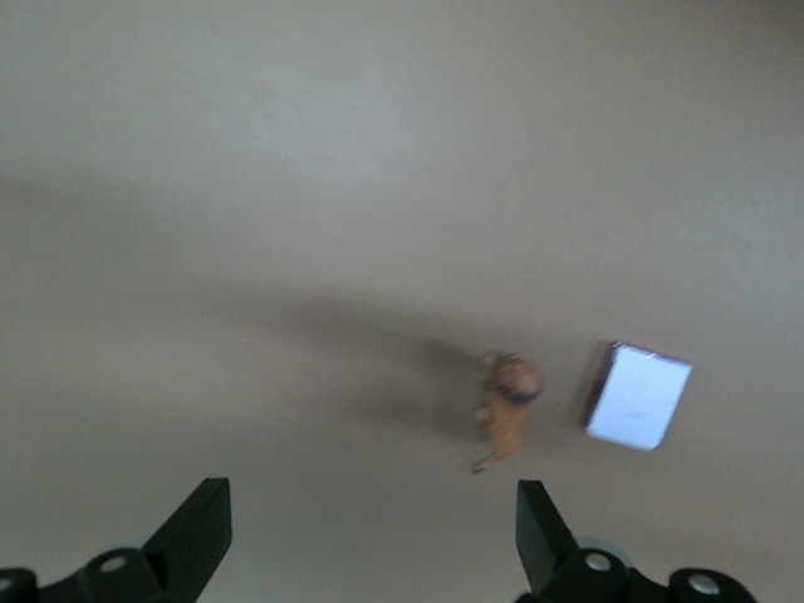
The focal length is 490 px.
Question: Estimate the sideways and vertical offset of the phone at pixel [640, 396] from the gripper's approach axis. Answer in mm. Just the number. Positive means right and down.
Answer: 222, 43

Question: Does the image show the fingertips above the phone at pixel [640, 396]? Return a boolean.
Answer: False

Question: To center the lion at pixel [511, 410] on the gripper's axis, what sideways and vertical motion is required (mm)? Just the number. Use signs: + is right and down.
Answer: 96, 42

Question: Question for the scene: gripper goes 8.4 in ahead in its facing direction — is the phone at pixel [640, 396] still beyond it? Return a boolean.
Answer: True

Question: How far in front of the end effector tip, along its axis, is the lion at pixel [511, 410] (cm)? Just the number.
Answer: 22.9

